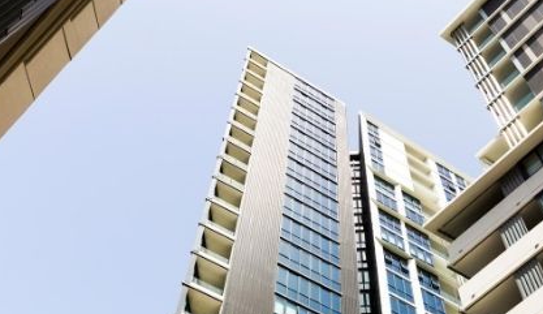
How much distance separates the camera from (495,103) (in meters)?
35.2

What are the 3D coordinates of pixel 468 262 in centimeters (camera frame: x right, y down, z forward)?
(945, 508, 2837)

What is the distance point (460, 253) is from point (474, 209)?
2.73 meters

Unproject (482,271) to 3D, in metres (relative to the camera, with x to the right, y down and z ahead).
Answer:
(9.32, 5.07, 26.02)

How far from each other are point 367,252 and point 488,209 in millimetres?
24010

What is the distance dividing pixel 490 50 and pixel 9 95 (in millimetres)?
34789

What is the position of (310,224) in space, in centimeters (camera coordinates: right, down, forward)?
(322, 546, 4888)

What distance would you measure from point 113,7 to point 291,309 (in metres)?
28.2

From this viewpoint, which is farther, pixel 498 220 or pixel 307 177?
pixel 307 177

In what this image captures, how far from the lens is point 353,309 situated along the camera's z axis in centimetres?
4265

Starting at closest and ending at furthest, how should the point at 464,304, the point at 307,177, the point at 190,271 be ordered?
the point at 464,304 → the point at 190,271 → the point at 307,177

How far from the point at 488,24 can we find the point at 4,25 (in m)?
38.9

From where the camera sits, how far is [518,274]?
79.5 ft

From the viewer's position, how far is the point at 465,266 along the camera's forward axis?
28504 millimetres

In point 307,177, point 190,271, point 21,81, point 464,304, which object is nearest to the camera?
point 21,81

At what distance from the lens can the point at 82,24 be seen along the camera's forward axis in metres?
12.8

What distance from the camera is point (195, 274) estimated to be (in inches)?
1475

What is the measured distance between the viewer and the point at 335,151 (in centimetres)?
6255

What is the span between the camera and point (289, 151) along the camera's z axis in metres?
56.7

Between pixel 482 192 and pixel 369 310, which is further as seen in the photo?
pixel 369 310

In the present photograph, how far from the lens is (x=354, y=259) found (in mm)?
47940

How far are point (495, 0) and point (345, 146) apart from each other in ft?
86.4

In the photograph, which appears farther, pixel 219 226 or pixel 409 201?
pixel 409 201
